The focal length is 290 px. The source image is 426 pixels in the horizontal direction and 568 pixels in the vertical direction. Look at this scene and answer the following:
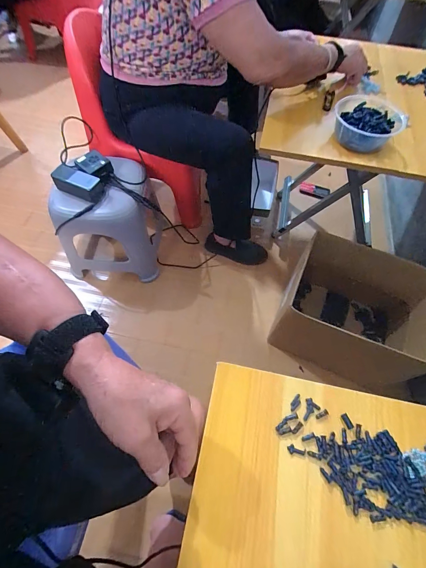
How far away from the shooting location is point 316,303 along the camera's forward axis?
1.010 m

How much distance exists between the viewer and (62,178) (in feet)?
2.732

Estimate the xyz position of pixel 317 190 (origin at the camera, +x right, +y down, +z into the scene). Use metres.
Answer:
(0.479, -0.428, 1.325)

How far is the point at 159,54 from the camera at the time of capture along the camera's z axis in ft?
2.493

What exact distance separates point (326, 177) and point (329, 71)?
2.403 feet

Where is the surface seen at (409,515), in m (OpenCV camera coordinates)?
(0.217, 0.255, 0.320)

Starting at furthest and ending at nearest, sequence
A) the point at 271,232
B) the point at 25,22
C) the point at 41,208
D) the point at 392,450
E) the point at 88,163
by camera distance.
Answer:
the point at 25,22 > the point at 41,208 > the point at 271,232 > the point at 88,163 > the point at 392,450

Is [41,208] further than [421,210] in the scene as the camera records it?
Yes

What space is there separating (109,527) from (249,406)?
23.03 inches

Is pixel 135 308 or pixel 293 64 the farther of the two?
pixel 135 308

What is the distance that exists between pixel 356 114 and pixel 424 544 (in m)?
0.734

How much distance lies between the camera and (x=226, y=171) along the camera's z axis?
1.015 m

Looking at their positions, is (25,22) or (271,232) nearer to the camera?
(271,232)

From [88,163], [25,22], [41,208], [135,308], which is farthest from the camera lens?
[25,22]

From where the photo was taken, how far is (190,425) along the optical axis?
0.891 feet

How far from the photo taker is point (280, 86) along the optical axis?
73.9 centimetres

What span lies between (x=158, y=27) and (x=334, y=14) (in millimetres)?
1358

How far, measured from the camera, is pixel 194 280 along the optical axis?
1058 millimetres

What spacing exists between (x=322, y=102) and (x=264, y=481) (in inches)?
32.43

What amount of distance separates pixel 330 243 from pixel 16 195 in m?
1.409

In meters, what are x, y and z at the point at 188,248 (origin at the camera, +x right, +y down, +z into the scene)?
(-0.096, -0.137, 1.128)

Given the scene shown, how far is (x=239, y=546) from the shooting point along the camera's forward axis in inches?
12.05

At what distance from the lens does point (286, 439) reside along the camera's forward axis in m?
0.355
